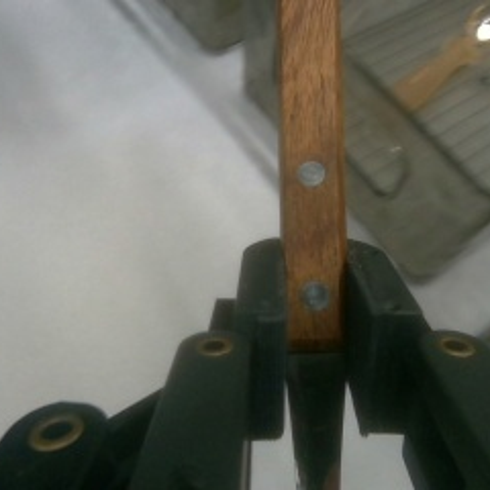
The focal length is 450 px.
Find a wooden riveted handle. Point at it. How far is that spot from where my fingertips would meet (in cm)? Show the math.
Where the fingertips would meet: at (306, 271), depth: about 11.2 cm
Wooden riveted handle: at (317, 199), depth: about 8.3 cm
Forward = object depth - fingertip depth = 8.3 - 11.2 = -2.9 cm
Right of the fingertips: about 0.0 cm
Down from the fingertips: about -1.5 cm
Total distance = sqrt(forward^2 + right^2 + down^2) = sqrt((-2.9)^2 + 0.0^2 + (-1.5)^2) = 3.3 cm
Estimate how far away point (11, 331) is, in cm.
18.6
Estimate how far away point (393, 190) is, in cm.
18.0
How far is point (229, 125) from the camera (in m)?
0.24
